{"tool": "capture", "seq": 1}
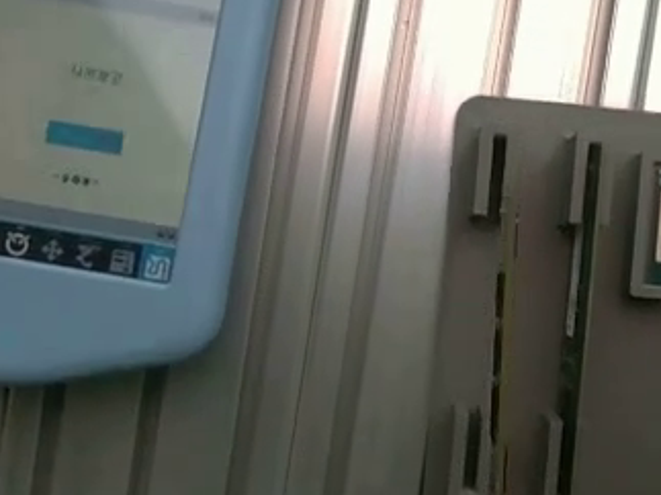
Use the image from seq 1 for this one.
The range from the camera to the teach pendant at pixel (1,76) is 31.8 centimetres.
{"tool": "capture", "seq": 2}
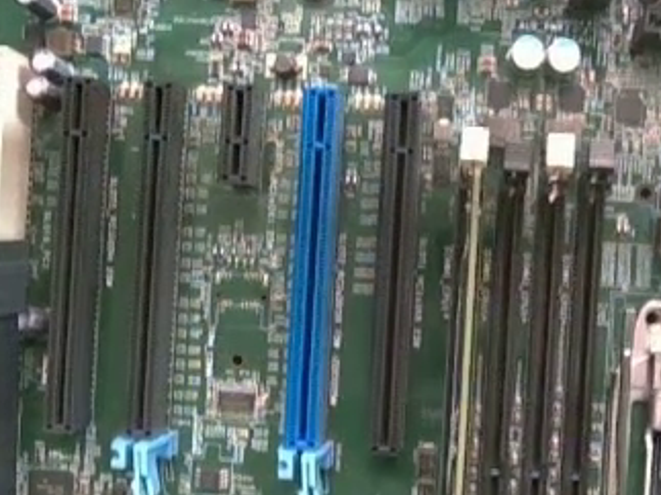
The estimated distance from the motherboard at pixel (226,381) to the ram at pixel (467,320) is 6.5 centimetres.
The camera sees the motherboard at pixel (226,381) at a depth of 21.4 centimetres.
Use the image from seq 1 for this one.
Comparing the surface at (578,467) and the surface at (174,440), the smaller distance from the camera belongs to the surface at (578,467).
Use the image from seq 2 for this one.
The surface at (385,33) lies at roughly 21.0 centimetres from the camera.
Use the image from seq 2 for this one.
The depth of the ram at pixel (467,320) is 19.9 centimetres.
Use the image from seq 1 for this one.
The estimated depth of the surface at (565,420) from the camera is 29.9 centimetres.
